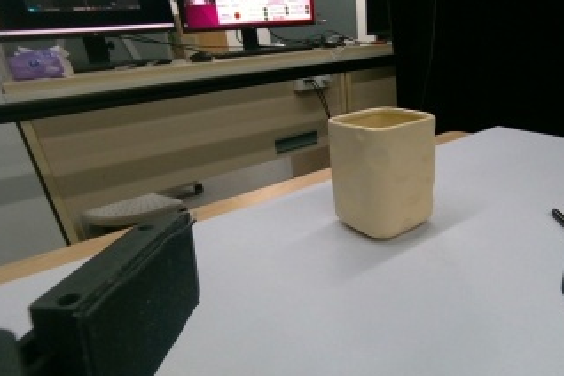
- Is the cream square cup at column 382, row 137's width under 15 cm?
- Yes
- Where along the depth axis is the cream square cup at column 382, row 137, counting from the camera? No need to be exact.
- About 32 cm
